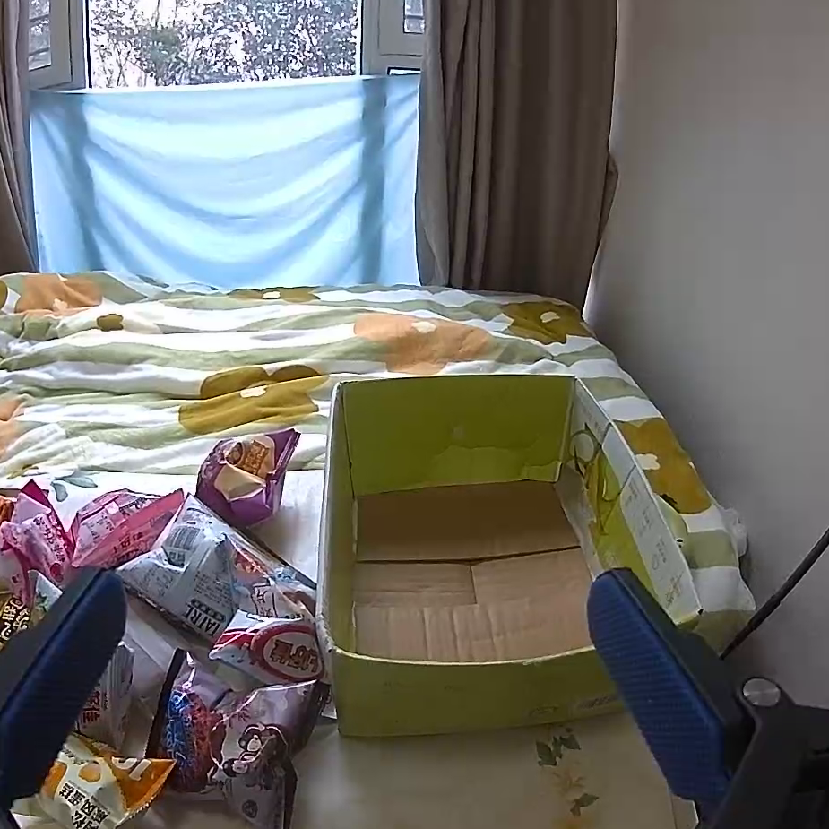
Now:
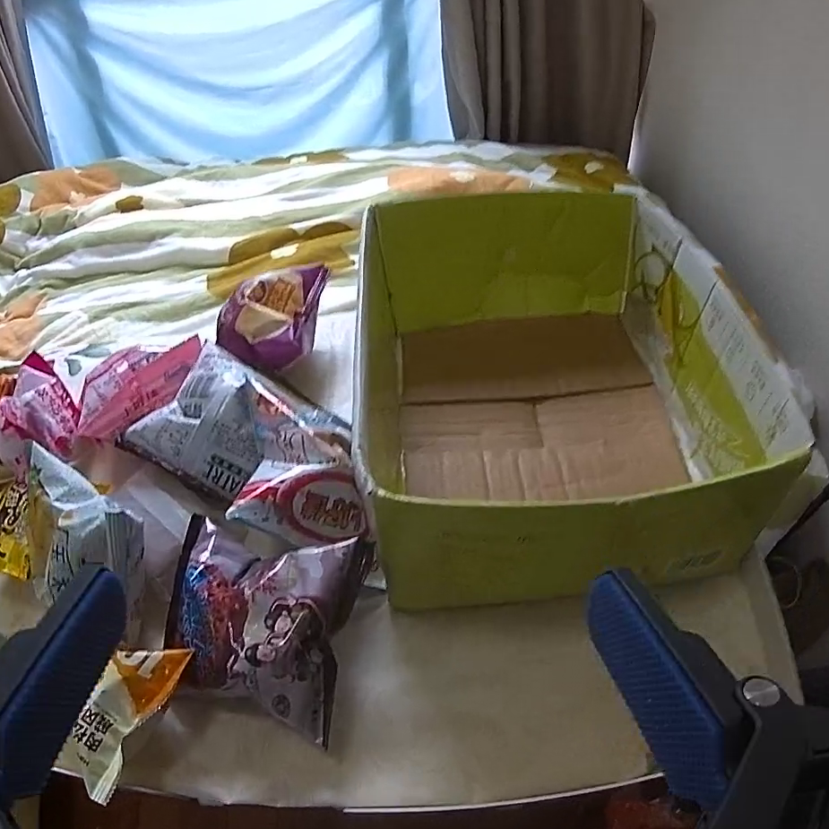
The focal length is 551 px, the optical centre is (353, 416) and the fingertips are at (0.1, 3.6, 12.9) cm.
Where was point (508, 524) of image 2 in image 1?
[437, 677]
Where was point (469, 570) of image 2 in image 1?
[407, 708]
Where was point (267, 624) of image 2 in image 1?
[241, 744]
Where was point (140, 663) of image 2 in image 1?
[131, 768]
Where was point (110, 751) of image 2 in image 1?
out of view
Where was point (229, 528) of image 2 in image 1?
[207, 663]
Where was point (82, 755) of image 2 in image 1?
out of view
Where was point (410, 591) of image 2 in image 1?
[357, 723]
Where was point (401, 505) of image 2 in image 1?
[352, 660]
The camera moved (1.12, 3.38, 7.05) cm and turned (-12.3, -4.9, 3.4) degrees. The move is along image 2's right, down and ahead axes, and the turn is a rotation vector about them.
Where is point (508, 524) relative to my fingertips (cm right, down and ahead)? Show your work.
In image 1: (437, 677)
Lens distortion: too large to triangulate
Depth ~ 23.6 cm
Right of the camera ~ 6.9 cm
Down from the camera ~ 4.8 cm
Offset = (right, down, depth) - fingertips = (6.9, 4.8, 23.6) - (0.1, 3.6, 12.9) = (6.8, 1.2, 10.7) cm
Would closing now pinch that exact spot? no
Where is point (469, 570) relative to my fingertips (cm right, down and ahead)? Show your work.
In image 1: (407, 708)
Lens distortion: too large to triangulate
Depth ~ 27.5 cm
Right of the camera ~ 6.0 cm
Down from the camera ~ 8.0 cm
Offset = (right, down, depth) - fingertips = (6.0, 8.0, 27.5) - (0.1, 3.6, 12.9) = (5.9, 4.4, 14.6) cm
Would closing now pinch that exact spot? no
